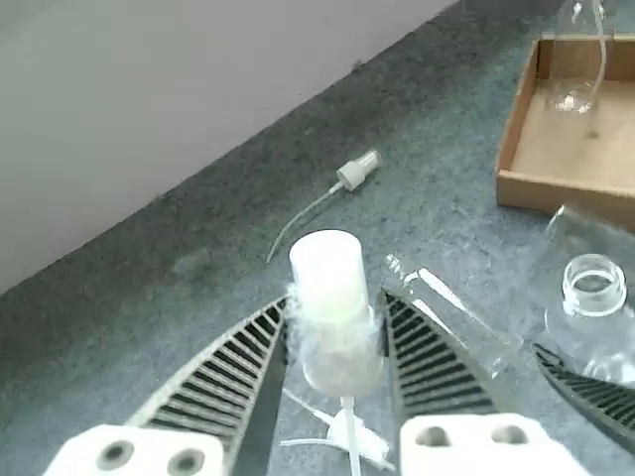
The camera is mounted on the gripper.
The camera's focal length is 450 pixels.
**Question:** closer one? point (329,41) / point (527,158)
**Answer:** Point (527,158).

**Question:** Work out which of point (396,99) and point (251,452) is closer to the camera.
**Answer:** Point (251,452).

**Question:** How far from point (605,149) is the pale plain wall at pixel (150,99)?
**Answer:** 40.6 cm.

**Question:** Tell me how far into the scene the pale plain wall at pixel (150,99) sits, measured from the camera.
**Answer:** 42.6 cm.

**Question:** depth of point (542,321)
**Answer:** 32.1 cm.

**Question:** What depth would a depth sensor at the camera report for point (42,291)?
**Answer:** 47.9 cm.

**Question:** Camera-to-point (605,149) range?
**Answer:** 37.2 cm.

